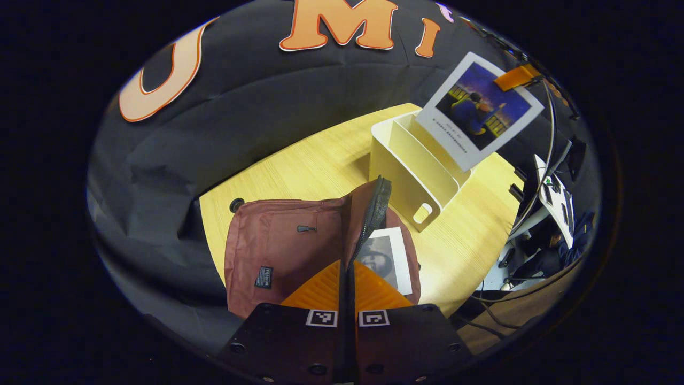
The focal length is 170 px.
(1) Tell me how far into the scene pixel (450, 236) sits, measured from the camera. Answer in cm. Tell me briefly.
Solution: I'd say 38.3 centimeters.
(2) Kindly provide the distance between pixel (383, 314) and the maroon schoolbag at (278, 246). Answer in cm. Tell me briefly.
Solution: Around 28.2 centimeters.
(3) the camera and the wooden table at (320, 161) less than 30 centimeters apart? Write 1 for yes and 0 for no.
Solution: 0
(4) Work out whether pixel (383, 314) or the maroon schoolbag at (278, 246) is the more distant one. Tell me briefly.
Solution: The maroon schoolbag at (278, 246), it's more distant.
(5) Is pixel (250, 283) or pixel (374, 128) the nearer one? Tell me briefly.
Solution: Pixel (250, 283), it seems.
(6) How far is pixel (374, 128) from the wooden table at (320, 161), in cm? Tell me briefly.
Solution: About 24.4 centimeters, straight-line.
